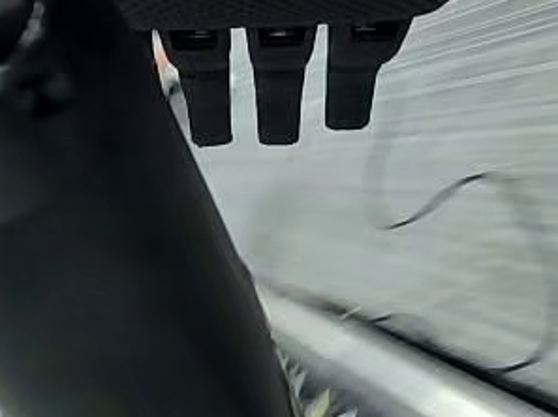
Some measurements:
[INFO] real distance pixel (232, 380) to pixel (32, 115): 4.0 centimetres
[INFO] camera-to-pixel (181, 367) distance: 6.4 centimetres
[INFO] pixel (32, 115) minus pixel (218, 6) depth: -2.6 centimetres
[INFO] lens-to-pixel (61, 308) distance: 5.5 centimetres
